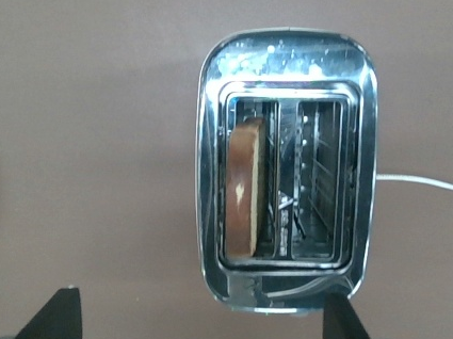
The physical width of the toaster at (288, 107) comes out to 15.2 cm.
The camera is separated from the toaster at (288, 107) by 34.3 cm.
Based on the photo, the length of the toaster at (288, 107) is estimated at 24.6 cm.
